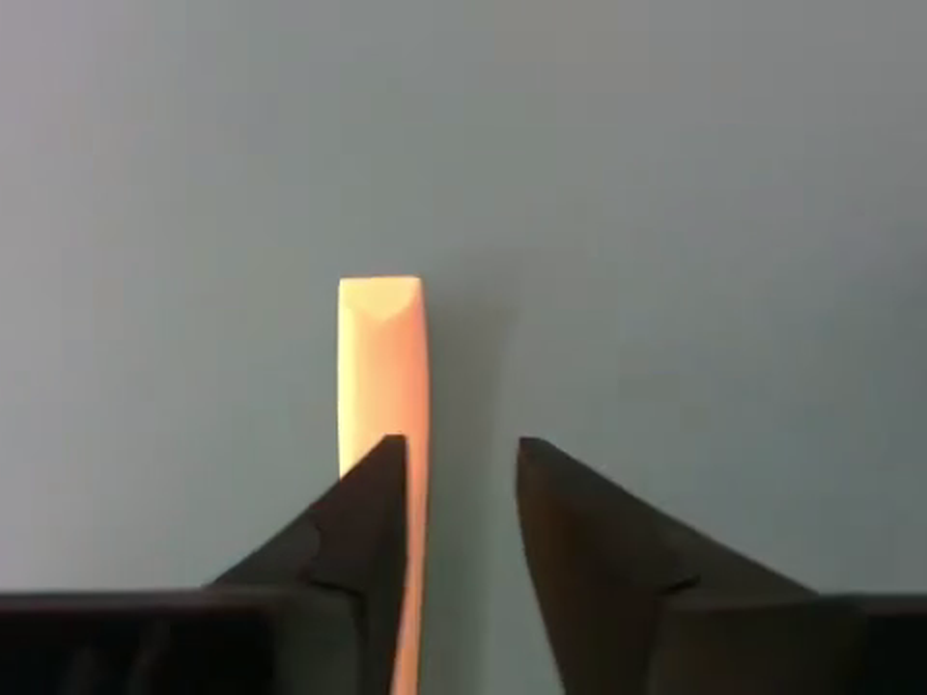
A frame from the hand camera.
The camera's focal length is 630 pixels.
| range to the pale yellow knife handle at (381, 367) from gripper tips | 3.0 cm |
